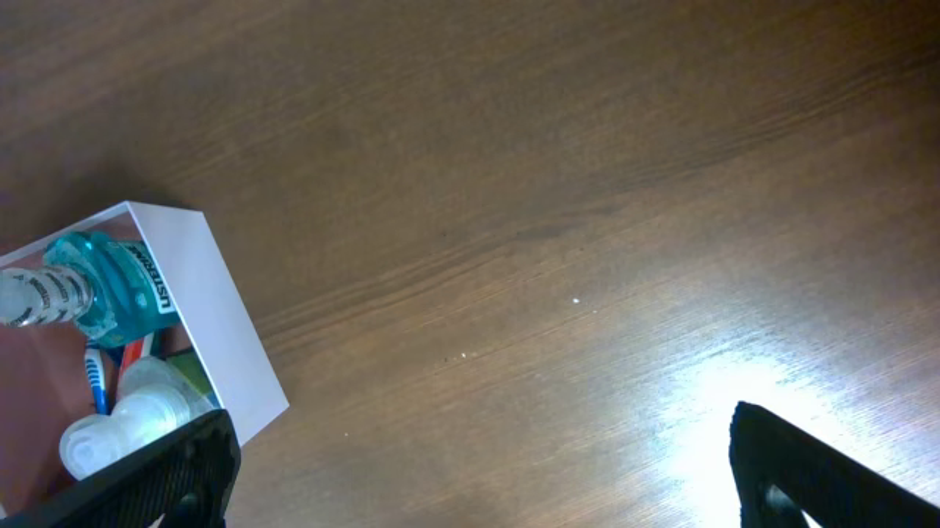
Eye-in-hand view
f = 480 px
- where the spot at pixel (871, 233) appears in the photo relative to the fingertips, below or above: above
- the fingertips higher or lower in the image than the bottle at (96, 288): lower
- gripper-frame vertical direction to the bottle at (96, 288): down
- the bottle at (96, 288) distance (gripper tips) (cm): 29.4
